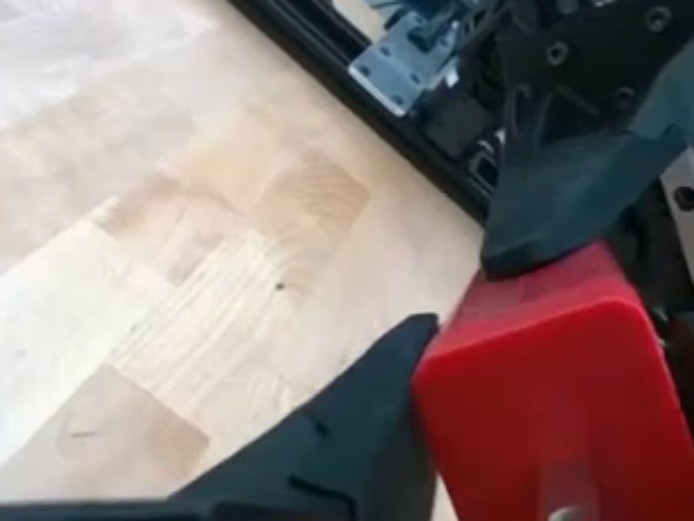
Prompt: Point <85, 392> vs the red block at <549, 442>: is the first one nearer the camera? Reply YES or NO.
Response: NO

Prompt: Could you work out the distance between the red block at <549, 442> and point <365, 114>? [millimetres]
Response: 453 mm

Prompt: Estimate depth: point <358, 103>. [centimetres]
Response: 51 cm

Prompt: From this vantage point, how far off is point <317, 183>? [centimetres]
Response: 44 cm

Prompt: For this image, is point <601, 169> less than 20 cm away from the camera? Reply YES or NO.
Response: YES

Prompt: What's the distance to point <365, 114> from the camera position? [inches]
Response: 20 in

